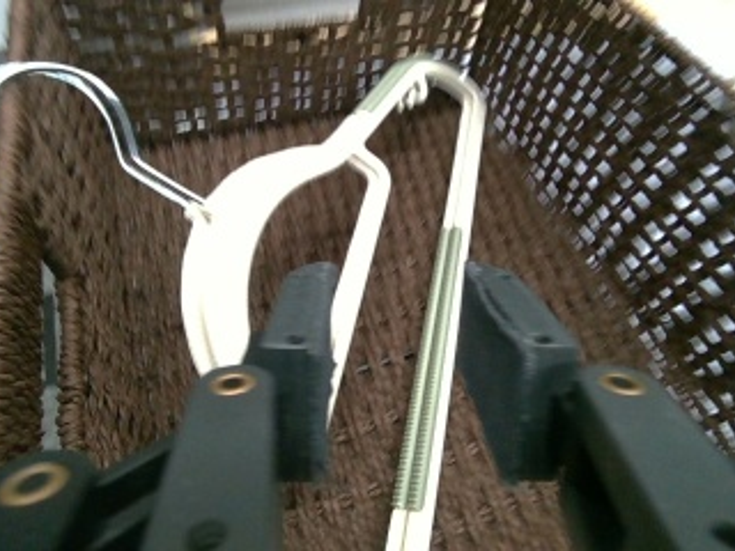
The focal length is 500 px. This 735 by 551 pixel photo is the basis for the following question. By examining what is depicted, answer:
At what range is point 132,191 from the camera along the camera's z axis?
11.45 inches

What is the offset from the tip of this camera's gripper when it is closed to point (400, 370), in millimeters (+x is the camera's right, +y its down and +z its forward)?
(12, 40, 137)

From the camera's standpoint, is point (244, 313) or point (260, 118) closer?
point (244, 313)

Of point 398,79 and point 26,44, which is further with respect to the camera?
point 398,79

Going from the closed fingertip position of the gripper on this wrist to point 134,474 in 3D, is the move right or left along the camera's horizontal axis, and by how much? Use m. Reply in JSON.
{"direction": "left", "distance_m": 0.035}

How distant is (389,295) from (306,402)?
0.194m

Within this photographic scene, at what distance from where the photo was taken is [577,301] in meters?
0.279

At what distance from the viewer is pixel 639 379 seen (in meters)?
0.073

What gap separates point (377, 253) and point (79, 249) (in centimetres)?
15.2

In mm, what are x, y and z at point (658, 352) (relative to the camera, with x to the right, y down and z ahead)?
(150, 40, 263)

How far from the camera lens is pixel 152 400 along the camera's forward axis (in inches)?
8.98

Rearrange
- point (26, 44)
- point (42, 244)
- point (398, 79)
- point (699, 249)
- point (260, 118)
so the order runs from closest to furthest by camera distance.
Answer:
point (42, 244) < point (26, 44) < point (699, 249) < point (398, 79) < point (260, 118)

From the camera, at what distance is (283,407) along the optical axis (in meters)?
0.079

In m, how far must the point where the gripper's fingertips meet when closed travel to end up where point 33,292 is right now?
0.105

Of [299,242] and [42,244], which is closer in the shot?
[42,244]

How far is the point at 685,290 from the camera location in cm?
24.0

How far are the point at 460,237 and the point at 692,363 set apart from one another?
130mm

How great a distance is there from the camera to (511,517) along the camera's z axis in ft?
0.714

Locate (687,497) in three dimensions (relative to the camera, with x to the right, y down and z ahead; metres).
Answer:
(0.032, 0.022, 0.051)

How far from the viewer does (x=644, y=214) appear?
25.2 cm

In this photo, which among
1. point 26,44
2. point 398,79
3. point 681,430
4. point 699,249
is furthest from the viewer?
point 398,79

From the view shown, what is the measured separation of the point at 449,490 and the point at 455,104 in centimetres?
26.0

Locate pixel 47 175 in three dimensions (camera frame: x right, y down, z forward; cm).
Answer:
(-11.5, -3.6, 17.3)

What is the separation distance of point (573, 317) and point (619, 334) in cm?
2.5

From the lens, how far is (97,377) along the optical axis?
7.11 inches

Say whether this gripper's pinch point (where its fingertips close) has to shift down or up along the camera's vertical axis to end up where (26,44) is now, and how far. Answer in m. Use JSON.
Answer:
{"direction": "up", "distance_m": 0.095}

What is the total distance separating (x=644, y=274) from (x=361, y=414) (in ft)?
0.530
